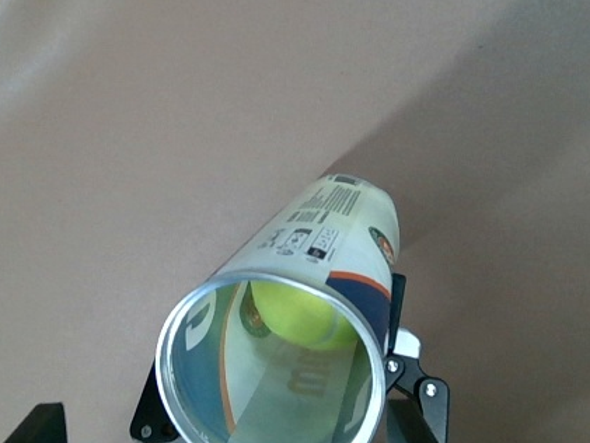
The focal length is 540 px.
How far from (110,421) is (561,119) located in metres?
0.416

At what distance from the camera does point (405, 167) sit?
1.149 ft

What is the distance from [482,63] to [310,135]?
112mm

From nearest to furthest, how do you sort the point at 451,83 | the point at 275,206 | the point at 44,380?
the point at 451,83, the point at 275,206, the point at 44,380

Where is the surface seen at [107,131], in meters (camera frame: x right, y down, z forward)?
(-0.139, -0.067, 0.392)

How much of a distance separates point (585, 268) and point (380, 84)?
6.62 inches

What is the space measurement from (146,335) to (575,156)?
329 mm

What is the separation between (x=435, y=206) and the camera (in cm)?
35.2

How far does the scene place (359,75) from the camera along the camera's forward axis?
0.342 metres

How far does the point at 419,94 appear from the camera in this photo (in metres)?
0.337

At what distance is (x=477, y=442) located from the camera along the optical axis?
386 millimetres

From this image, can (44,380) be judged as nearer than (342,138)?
No

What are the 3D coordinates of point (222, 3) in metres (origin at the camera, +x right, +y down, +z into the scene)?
(-0.048, -0.143, 0.350)

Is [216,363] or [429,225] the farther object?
[429,225]

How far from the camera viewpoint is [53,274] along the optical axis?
437 mm

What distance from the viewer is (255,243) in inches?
7.77

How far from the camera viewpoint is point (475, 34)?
1.053 ft

